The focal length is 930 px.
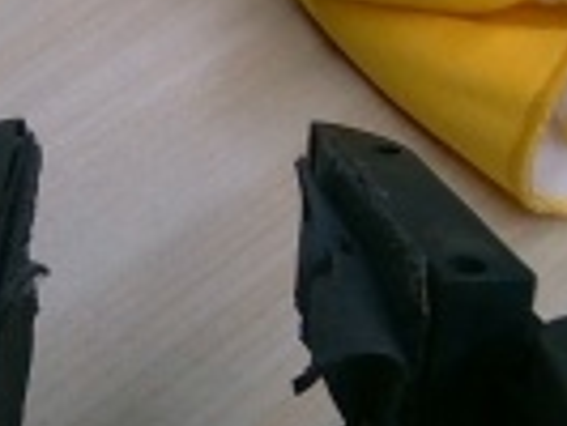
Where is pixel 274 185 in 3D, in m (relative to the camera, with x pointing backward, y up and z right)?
(-0.161, 0.005, -0.002)

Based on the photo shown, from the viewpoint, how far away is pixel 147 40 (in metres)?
0.170

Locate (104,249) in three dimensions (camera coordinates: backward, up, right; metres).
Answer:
(-0.147, -0.006, -0.029)

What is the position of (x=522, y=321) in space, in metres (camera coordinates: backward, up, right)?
(-0.078, -0.008, 0.018)

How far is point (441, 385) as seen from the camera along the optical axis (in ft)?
0.258

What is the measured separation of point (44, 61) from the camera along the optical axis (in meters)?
0.162

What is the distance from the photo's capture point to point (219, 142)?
0.163 metres

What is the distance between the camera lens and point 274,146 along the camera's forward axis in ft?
0.542

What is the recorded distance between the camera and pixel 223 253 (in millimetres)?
152

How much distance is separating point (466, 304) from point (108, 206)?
0.085 metres

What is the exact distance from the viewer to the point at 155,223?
0.151 meters

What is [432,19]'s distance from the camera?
0.550 ft

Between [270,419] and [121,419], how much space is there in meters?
0.022

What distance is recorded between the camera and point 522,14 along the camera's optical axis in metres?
0.168

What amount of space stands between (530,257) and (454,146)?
0.022 m
